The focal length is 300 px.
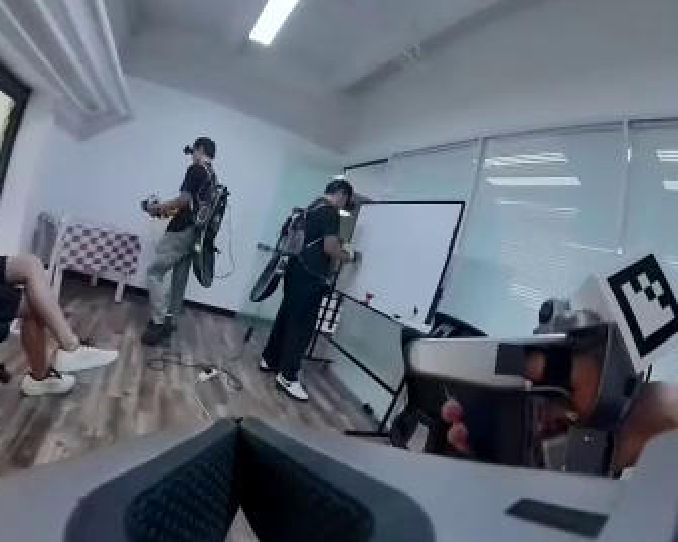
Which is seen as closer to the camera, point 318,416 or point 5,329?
point 5,329

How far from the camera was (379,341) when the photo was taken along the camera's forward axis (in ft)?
8.287

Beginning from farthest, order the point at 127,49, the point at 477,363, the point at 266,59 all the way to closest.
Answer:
1. the point at 266,59
2. the point at 127,49
3. the point at 477,363

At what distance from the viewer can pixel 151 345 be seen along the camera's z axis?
2040mm

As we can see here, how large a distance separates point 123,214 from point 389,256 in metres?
2.759

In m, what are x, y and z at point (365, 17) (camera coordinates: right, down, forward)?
(0.413, -2.408, 2.523)

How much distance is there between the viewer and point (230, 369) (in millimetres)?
2258

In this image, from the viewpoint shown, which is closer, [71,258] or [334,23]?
[71,258]

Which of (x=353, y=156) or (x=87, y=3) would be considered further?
(x=353, y=156)

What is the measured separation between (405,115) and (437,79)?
0.509m

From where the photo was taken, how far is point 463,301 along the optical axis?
2.217m

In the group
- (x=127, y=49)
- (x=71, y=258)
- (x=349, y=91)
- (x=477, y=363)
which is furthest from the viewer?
(x=349, y=91)

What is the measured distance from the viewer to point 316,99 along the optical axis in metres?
3.771

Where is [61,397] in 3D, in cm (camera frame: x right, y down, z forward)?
(-133.2, 67.1, 102.3)

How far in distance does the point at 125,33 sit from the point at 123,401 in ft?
12.163

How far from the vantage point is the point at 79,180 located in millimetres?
2358

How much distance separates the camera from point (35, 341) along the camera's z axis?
0.866m

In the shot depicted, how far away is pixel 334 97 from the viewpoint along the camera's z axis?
3911 mm

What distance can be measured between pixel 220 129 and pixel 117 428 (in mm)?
3225

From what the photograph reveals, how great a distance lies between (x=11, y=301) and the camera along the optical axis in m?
0.735

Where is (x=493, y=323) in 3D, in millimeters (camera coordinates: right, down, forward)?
(1017, 330, 2000)

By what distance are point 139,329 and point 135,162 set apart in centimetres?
188.1

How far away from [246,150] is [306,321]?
7.418 ft
